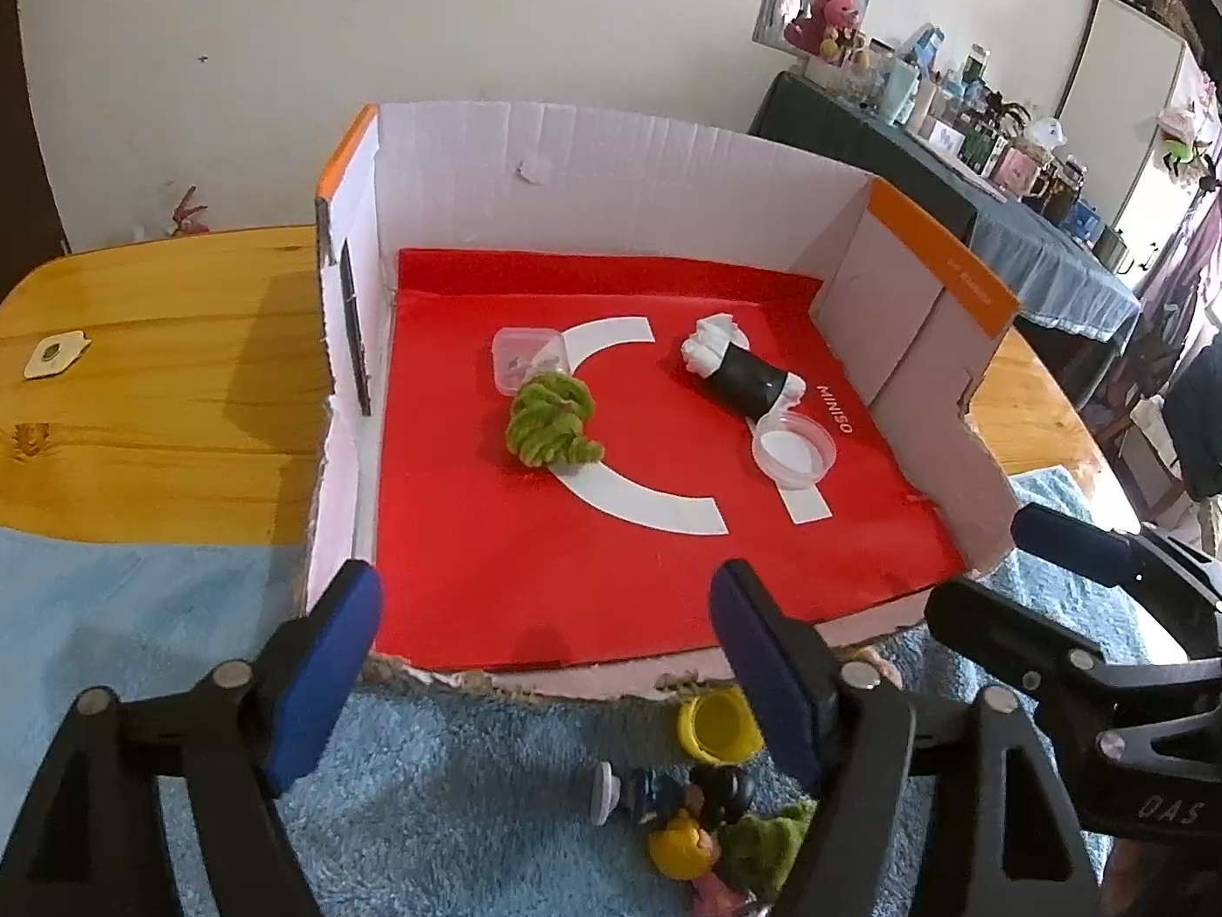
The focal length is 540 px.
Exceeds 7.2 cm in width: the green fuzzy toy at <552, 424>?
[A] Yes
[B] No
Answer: B
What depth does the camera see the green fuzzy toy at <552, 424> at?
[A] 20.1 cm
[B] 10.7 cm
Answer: A
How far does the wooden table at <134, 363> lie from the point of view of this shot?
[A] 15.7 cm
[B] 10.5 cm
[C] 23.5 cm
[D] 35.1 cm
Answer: C
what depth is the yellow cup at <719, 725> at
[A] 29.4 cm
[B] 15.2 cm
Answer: B
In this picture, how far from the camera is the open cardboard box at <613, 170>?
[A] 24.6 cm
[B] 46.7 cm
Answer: A
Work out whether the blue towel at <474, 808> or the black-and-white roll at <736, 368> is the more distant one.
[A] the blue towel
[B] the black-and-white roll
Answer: B
